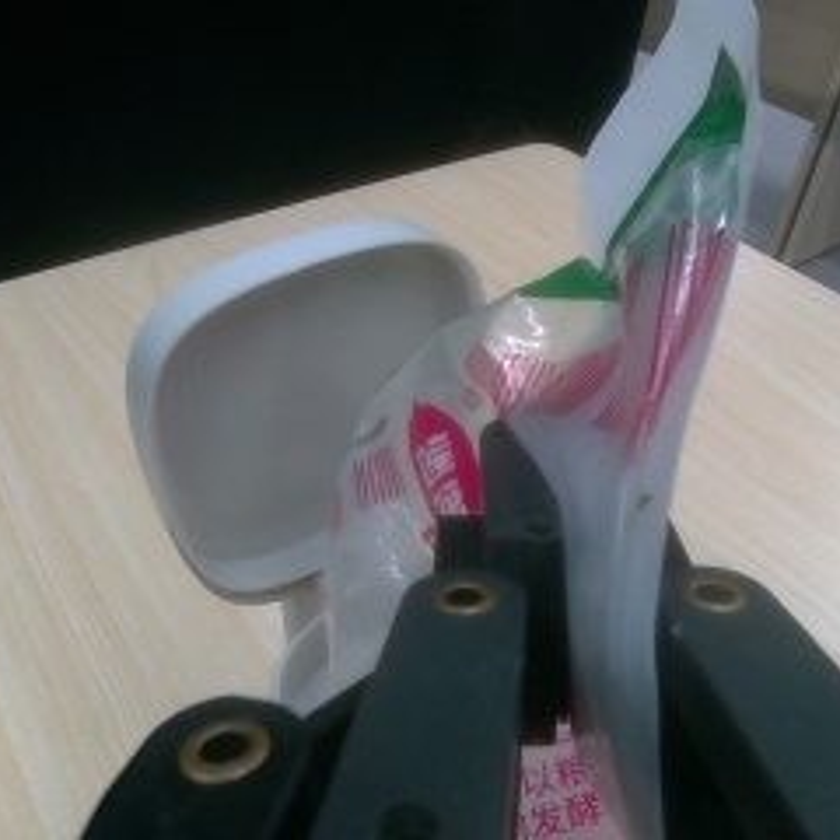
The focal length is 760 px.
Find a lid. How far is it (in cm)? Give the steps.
Pixel: (267, 348)
Endpoints: (175, 541), (364, 222)
Span in the image = √((364 - 175)² + (541 - 222)²) = 371 px
Physical span ≈ 7.0 cm
Depth = focal length · physical span / span in the image = 760 · 7.0 / 371 = 14.3 cm
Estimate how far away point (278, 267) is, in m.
0.127
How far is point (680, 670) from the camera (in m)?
0.066
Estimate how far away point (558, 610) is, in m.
0.081
